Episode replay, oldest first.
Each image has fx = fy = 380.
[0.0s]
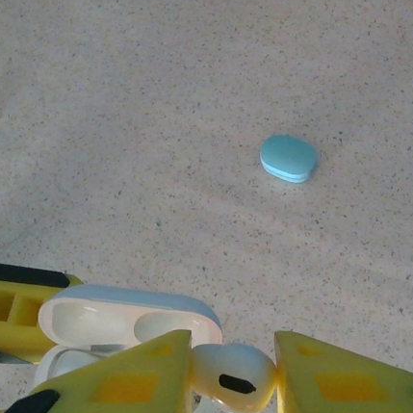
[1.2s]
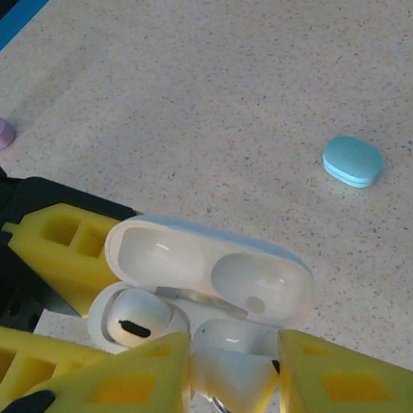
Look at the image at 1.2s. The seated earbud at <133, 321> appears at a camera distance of 99 mm.
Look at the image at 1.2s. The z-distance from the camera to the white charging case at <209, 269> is 102 mm.
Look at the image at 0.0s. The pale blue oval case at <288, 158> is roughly 60 mm across.
